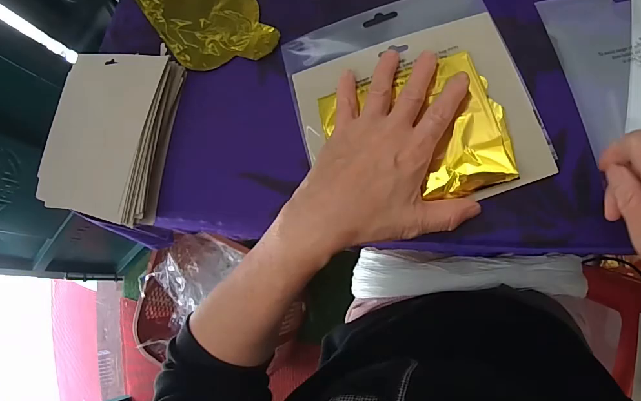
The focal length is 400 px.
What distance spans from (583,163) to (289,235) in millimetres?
241

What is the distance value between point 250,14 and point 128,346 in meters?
1.369

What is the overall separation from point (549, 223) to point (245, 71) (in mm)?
320

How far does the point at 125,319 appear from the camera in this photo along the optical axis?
1.340 m

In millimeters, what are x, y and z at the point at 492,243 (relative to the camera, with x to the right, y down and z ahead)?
(135, 35, 293)

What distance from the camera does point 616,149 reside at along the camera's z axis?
20.9 cm

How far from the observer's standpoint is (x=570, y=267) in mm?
472

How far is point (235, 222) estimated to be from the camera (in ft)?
1.193

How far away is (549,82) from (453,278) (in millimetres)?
273

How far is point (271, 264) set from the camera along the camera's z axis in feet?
0.945

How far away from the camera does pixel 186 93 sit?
410 mm

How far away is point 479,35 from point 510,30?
0.030 metres

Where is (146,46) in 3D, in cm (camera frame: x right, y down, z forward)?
(-22.9, -18.6, 44.0)

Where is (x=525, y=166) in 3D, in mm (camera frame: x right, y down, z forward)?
(160, -27, 282)

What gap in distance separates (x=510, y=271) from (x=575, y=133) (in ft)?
0.819

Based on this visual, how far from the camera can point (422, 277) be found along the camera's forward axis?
47.7 cm

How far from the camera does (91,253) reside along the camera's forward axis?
1.143 metres

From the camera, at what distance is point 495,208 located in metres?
0.292
